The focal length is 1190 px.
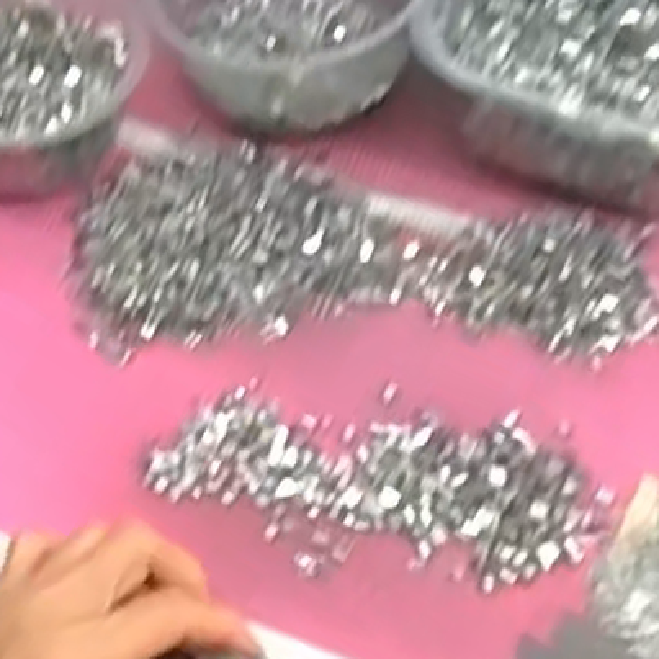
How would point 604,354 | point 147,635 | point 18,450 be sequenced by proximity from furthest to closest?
point 604,354, point 18,450, point 147,635

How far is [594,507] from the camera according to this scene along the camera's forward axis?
18.73 inches

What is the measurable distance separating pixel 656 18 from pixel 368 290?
211 mm

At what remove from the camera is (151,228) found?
0.527 meters

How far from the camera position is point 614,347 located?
521 millimetres

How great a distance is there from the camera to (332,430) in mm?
486

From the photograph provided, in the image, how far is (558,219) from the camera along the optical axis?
0.543 meters

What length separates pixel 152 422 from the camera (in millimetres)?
481

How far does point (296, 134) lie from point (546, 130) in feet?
0.382

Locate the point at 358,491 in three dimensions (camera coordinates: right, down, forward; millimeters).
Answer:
(12, 64, 471)

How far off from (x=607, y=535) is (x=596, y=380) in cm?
7.3

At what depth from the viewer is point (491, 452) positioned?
0.483 m

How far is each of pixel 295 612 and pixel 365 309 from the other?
144mm

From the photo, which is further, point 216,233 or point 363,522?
point 216,233

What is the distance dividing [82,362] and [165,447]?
5.4cm

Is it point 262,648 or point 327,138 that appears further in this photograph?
point 327,138

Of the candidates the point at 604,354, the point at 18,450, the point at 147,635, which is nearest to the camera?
the point at 147,635

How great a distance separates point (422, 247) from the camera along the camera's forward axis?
54.0cm

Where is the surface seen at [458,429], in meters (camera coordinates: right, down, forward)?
(0.053, 0.041, 0.490)

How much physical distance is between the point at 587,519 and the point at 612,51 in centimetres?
24.4

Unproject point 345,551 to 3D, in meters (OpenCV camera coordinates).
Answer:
(0.006, 0.086, 0.456)

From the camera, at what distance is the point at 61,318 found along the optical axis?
504 mm
